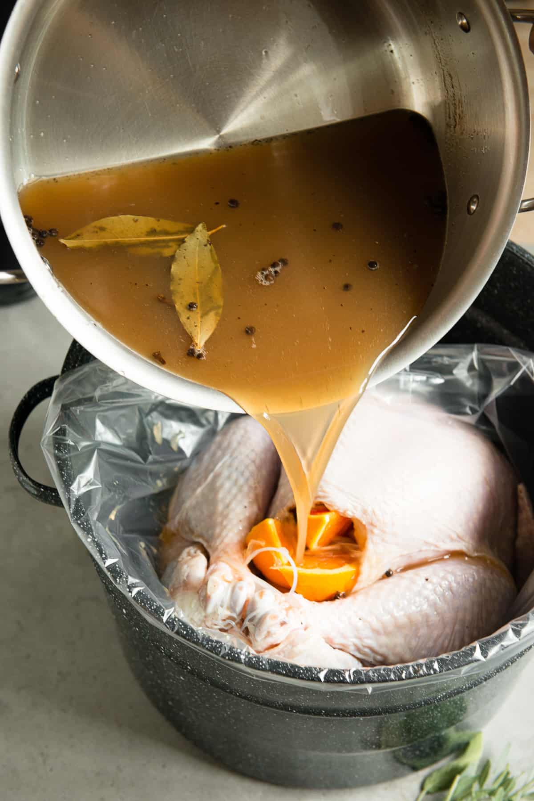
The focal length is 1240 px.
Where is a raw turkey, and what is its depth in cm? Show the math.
Pixel: (398, 537)
Edge pixels: (162, 553), (530, 527)
Apparent span = √((530 − 162)² + (553 − 527)²) = 369 px
True span ≈ 25.0 cm
Distance = focal length × true span ÷ apparent span = 1240 × 25.0 ÷ 369 = 84.0 cm
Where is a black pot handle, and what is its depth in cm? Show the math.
Pixel: (15, 438)
Edge pixels: (30, 390), (34, 497)
Apparent span = √((34 − 30)² + (497 − 390)²) = 107 px
True span ≈ 6.9 cm
Distance = focal length × true span ÷ apparent span = 1240 × 6.9 ÷ 107 = 80.0 cm
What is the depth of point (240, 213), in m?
0.76
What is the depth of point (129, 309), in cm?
72.9
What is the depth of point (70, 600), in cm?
96.9
